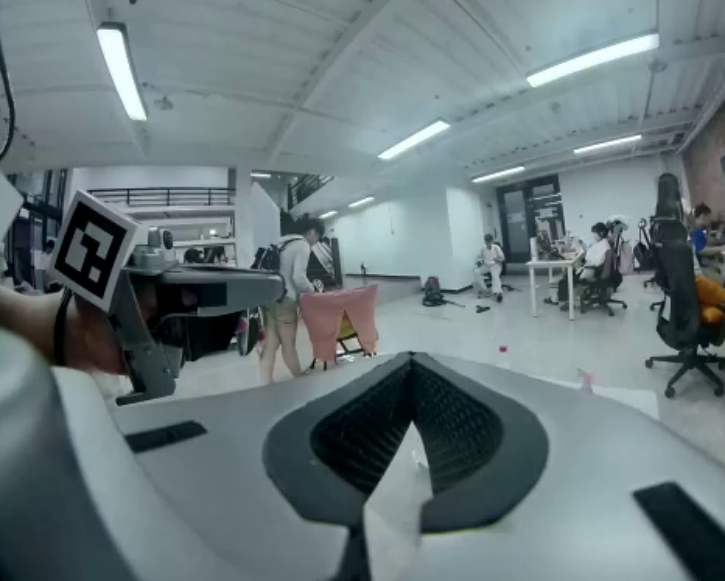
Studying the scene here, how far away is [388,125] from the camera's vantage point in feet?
9.014

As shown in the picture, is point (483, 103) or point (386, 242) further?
point (386, 242)

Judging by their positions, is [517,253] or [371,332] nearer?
[371,332]

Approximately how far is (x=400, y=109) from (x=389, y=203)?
333.2 cm

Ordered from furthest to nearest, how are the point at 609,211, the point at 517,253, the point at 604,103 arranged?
1. the point at 517,253
2. the point at 609,211
3. the point at 604,103

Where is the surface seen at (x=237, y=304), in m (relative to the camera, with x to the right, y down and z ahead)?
(-0.107, 0.014, 0.201)

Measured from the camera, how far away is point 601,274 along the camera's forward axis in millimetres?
1930

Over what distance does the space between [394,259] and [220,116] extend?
4773 mm

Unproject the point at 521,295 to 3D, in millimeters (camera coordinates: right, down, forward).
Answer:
(2852, 185, 3675)

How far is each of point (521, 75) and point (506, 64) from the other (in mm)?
293

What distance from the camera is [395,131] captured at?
115.59 inches

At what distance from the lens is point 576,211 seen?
352.5cm

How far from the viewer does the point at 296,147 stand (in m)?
3.336

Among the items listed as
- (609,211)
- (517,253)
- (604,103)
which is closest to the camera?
(604,103)

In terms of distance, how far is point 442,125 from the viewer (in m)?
2.040

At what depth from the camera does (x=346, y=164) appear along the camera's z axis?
13.500 ft

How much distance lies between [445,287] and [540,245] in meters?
2.617

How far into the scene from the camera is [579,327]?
1964 millimetres

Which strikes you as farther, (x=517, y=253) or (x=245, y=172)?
(x=517, y=253)

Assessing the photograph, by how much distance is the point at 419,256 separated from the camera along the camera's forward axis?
5.386 metres

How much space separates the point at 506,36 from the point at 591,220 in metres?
4.355

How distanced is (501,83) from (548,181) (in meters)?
3.456

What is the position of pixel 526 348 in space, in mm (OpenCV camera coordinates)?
(1572, 639, 1982)
